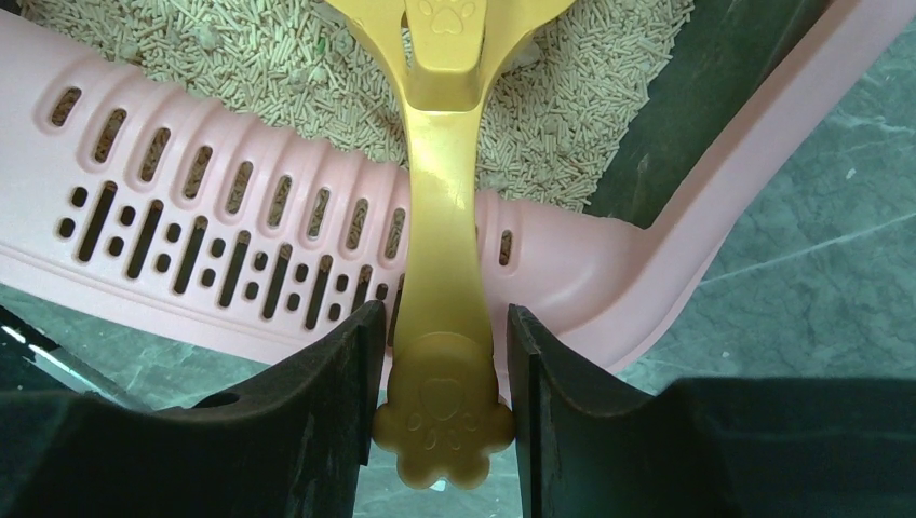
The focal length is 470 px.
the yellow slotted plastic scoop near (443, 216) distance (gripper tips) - 3.5 cm.
